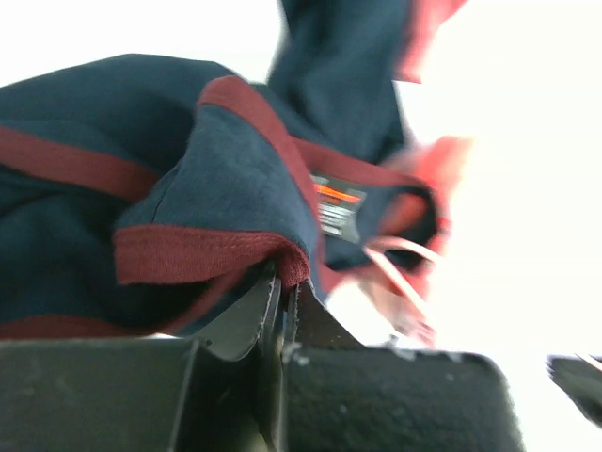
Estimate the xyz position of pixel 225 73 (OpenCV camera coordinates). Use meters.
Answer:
(-0.040, -0.085, 0.200)

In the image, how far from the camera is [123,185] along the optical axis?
0.528ft

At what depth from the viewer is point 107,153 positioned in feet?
0.52

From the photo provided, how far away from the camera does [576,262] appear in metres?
0.71

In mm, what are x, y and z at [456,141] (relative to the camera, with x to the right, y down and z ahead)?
(199, -112, 464)

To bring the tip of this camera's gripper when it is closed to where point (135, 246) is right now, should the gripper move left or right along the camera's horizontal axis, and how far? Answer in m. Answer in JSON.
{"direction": "left", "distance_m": 0.055}

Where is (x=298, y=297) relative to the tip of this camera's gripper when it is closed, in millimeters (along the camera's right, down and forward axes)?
(5, 2, -46)

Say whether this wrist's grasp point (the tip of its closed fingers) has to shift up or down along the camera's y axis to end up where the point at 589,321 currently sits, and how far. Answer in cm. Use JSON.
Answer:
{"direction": "down", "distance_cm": 15.3}

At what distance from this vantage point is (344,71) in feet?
0.84

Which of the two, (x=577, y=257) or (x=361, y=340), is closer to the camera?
(x=361, y=340)

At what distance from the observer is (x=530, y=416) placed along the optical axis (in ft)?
2.27

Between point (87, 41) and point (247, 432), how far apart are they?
0.18m

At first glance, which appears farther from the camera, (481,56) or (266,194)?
(481,56)

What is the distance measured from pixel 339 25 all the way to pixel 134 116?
14.3 centimetres

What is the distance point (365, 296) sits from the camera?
0.58 meters

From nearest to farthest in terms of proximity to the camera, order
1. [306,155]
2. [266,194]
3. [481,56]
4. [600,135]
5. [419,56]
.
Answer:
1. [266,194]
2. [306,155]
3. [419,56]
4. [481,56]
5. [600,135]

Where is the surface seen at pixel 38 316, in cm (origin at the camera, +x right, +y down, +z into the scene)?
(-9.7, 3.2, 13.6)

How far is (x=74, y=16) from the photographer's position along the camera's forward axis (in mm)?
158

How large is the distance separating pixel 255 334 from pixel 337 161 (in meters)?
0.17

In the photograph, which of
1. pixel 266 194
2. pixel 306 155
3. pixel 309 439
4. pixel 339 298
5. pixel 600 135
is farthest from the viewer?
pixel 600 135

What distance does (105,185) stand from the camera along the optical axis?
0.513 ft

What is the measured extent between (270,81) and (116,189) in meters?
0.14

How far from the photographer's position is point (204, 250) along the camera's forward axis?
0.426 ft

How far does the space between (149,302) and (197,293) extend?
0.02 meters

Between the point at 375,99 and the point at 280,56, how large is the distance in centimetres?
7.6

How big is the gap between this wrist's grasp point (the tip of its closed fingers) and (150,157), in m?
0.09

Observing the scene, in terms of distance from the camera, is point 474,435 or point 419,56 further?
point 419,56
